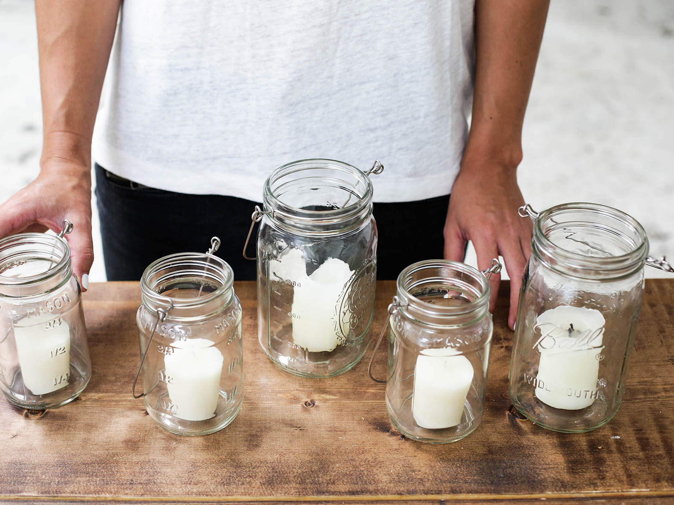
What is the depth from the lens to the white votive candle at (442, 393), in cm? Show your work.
Edges: (442, 347), (442, 428)
Real size across the view ≈ 8.3 cm
Size in pixels = 428 - 347 = 81 px
Focal length ≈ 720 px
Distance = focal length × real size / size in pixels = 720 × 8.3 / 81 = 73.8 cm
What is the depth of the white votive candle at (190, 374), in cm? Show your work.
Edges: (193, 338), (193, 420)
Real size across the view ≈ 8.6 cm
Size in pixels = 420 - 338 = 82 px
Distance = focal length × real size / size in pixels = 720 × 8.6 / 82 = 75.5 cm
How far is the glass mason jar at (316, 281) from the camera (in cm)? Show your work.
Edges: (319, 159), (305, 376)
Real size across the view ≈ 25.1 cm
Size in pixels = √((319 - 305)² + (376 - 159)²) = 217 px
Distance = focal length × real size / size in pixels = 720 × 25.1 / 217 = 83.3 cm
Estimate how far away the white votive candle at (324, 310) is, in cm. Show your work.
Edges: (328, 257), (322, 351)
Real size across the view ≈ 10.6 cm
Size in pixels = √((328 - 322)² + (351 - 257)²) = 94 px
Distance = focal length × real size / size in pixels = 720 × 10.6 / 94 = 81.2 cm
